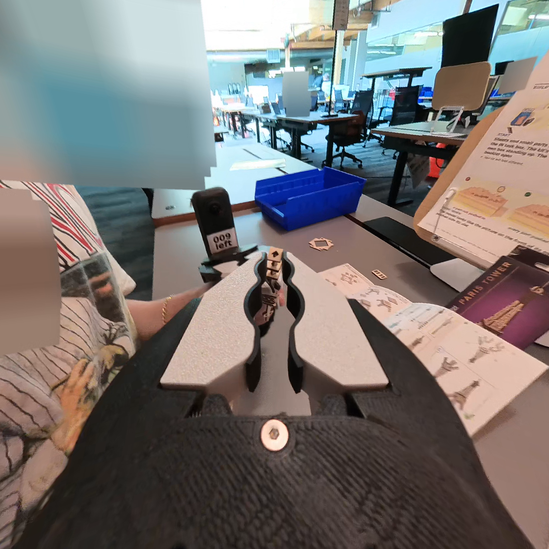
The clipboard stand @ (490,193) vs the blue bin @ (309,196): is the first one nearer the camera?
yep
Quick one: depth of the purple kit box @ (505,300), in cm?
30.5 centimeters
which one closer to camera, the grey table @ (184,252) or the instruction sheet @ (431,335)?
the instruction sheet
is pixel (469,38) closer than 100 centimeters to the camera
nope
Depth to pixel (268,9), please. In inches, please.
188.5 inches
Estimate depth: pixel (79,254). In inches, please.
9.6 inches
